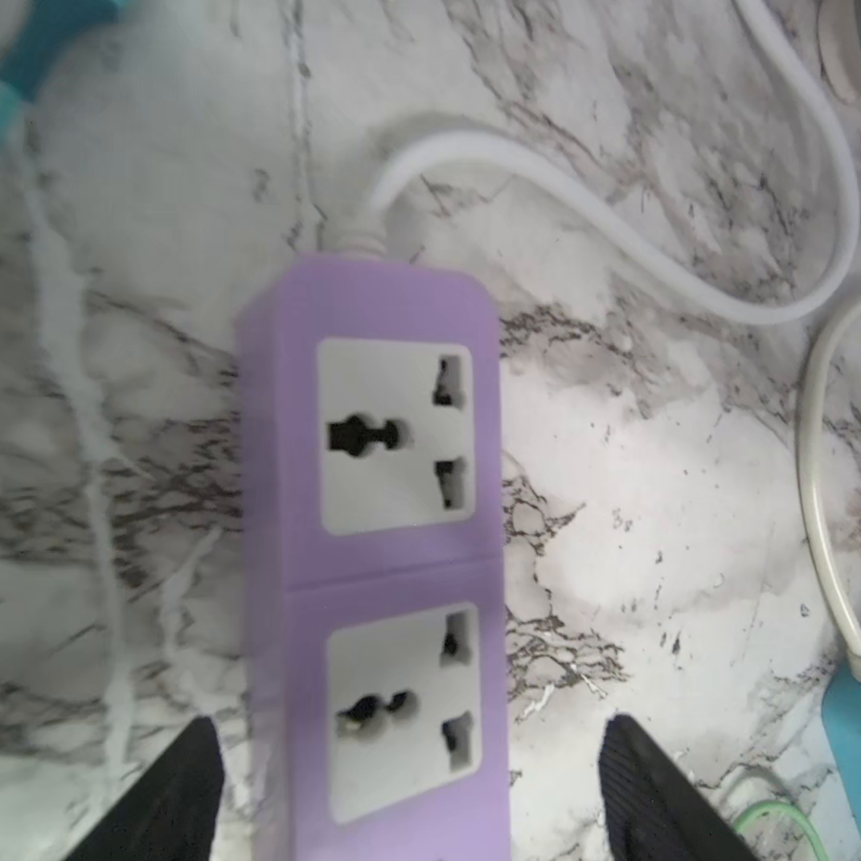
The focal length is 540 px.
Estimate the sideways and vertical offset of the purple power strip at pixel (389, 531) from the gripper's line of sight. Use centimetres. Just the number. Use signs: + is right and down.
(-0.2, -3.2)
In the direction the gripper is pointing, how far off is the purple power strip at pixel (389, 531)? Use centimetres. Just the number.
1.5
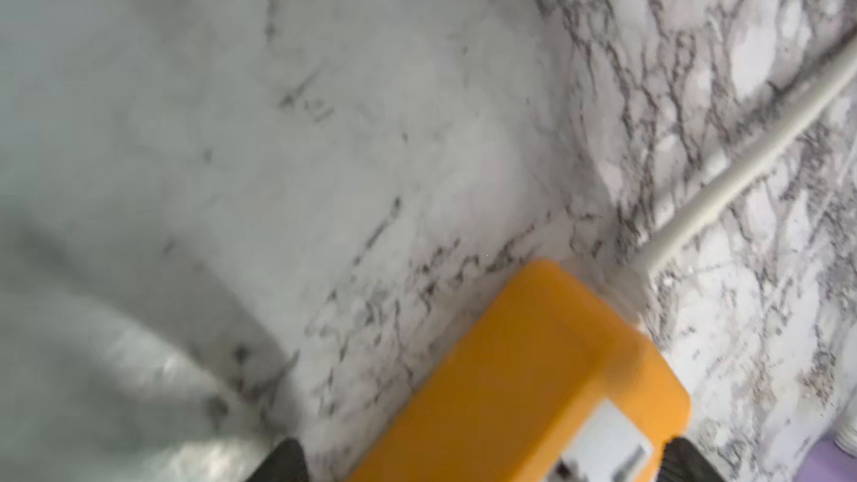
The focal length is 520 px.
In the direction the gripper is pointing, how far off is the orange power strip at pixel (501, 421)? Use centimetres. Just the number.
0.9
